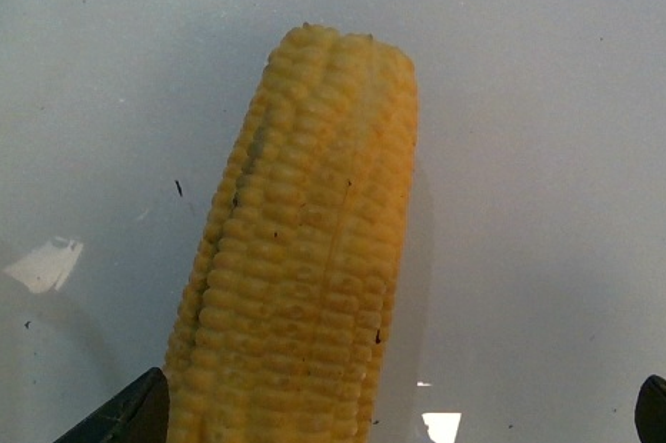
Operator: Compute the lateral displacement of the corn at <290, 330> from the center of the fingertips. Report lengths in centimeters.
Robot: Left: 2.1 cm.
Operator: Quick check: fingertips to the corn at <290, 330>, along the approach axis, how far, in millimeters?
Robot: 19 mm.
